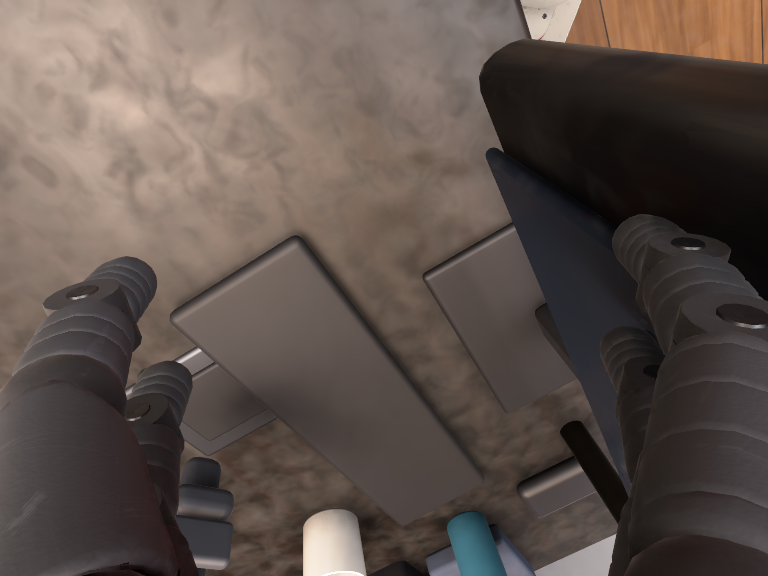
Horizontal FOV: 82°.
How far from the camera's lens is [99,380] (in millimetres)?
76

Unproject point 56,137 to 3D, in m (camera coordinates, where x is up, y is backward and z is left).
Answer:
(0.114, -0.333, 0.248)

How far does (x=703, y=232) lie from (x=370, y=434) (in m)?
0.482

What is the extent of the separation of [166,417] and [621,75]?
164 mm

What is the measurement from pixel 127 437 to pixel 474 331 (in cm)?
45.3

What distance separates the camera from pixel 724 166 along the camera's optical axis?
0.311ft

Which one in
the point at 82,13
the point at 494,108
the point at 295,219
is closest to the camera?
the point at 494,108

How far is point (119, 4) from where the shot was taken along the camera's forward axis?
299 millimetres

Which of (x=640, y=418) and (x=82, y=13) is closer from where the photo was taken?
(x=640, y=418)

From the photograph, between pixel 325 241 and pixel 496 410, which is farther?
pixel 496 410

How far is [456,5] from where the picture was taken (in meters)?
0.334

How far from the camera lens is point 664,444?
0.178ft

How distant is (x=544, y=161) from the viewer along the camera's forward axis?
0.620 feet

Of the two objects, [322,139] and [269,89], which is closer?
[269,89]

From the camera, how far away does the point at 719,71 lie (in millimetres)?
108

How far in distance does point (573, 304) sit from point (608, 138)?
0.379ft

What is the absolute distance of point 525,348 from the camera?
20.60 inches

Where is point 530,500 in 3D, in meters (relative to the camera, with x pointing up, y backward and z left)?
(-0.325, -0.671, -0.224)

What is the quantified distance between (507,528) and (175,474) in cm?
79.8

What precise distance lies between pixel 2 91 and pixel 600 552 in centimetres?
142.9

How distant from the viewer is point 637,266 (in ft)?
0.361

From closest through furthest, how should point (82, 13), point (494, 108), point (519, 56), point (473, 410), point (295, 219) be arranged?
point (519, 56)
point (494, 108)
point (82, 13)
point (295, 219)
point (473, 410)

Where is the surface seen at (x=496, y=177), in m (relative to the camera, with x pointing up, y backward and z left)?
(0.059, -0.236, -0.060)
